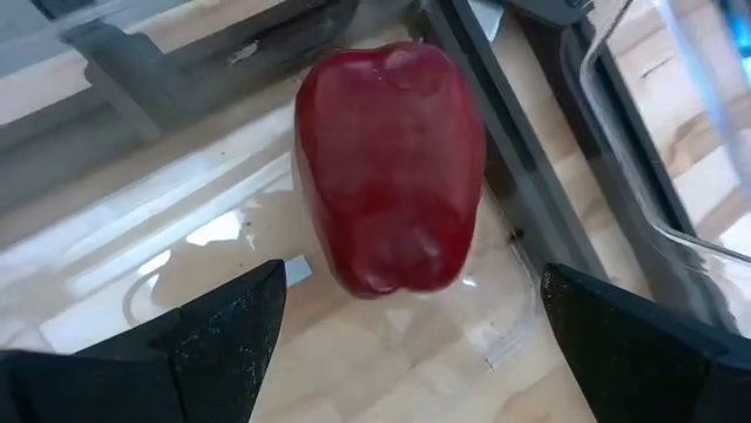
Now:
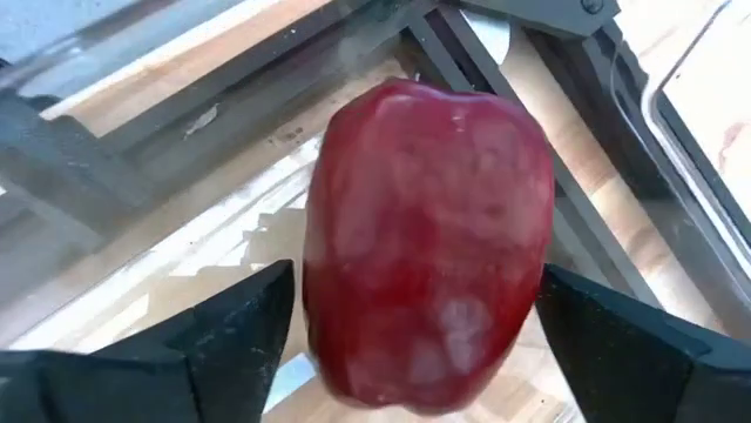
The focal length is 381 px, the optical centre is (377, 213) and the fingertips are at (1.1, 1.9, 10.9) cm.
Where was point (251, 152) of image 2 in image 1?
[275, 88]
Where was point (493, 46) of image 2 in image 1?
[489, 25]
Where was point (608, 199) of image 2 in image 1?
[569, 170]
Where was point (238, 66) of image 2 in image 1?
[274, 14]
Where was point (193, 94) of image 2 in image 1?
[237, 31]
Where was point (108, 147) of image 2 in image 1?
[171, 62]
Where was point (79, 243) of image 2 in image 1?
[143, 134]
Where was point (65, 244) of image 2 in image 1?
[130, 136]
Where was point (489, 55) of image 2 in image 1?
[483, 32]
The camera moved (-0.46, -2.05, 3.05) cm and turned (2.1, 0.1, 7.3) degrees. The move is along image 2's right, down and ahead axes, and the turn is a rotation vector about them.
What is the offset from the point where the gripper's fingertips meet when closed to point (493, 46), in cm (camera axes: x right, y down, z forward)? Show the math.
In image 1: (489, 25)
Lens distortion: small
With the camera's turn undone = (489, 25) rotated by (-2.1, -0.1, -7.3) degrees = (463, 30)
Shift in x = 463 - 493 = -30 px
Pixels from centre = 463 - 377 = 86 px
Depth = (focal length * move right - pixels from centre * move ahead) / shift = (381 * (-0.46) - 86 * 3.05) / (-30) = (-175.26 - 262.3) / (-30) = -437.56 / (-30) = 14.6 cm
Right of the camera = (x - centre x) * depth / focal length = (493 - 377) * 14.6 / 381 = 4.4 cm
Down from the camera = (y - centre y) * depth / focal length = (46 - 213) * 14.6 / 381 = -6.4 cm
Offset = (right, down, depth) - fingertips = (4.4, -6.4, 14.6) - (1.1, 1.9, 10.9) = (3.3, -8.3, 3.7) cm
Would closing now pinch that exact spot? no
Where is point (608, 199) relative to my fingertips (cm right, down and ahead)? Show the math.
In image 1: (569, 170)
Lens distortion: small
With the camera's turn undone = (569, 170) rotated by (-2.1, -0.1, -7.3) degrees = (561, 160)
Shift in x = 561 - 608 = -47 px
Pixels from centre = 561 - 377 = 184 px
Depth = (focal length * move right - pixels from centre * move ahead) / shift = (381 * (-0.46) - 184 * 3.05) / (-47) = (-175.26 - 561.2) / (-47) = -736.46 / (-47) = 15.7 cm
Right of the camera = (x - centre x) * depth / focal length = (608 - 377) * 15.7 / 381 = 9.5 cm
Down from the camera = (y - centre y) * depth / focal length = (199 - 213) * 15.7 / 381 = -0.6 cm
Offset = (right, down, depth) - fingertips = (9.5, -0.6, 15.7) - (1.1, 1.9, 10.9) = (8.4, -2.5, 4.8) cm
Would closing now pinch that exact spot? no
